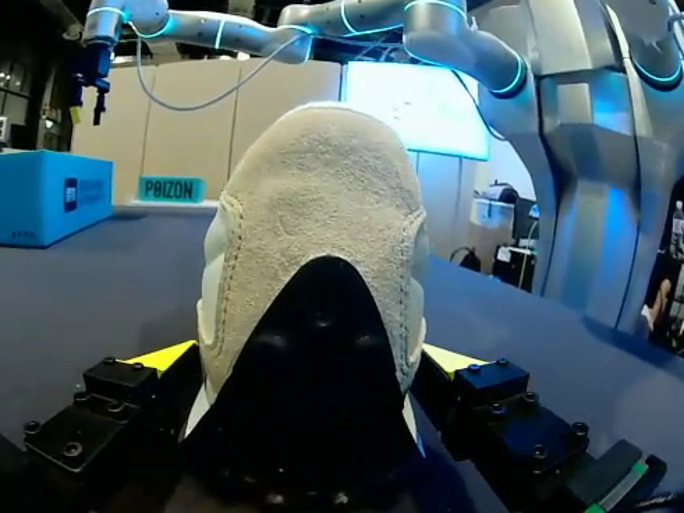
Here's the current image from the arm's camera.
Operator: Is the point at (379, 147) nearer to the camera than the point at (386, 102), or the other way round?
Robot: the point at (379, 147)
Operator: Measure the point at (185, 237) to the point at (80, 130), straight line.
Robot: 2.622 m
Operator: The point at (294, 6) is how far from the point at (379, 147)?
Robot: 0.799 m
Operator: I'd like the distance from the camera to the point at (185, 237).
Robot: 0.458 m
